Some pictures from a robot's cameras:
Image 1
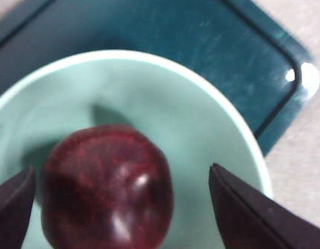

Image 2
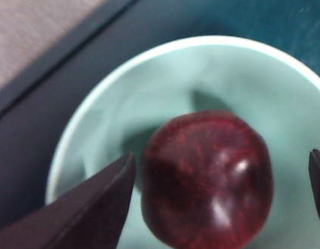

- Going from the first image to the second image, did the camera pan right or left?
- Left
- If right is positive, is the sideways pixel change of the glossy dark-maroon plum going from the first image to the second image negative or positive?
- Positive
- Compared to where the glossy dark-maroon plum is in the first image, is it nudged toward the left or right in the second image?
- Right
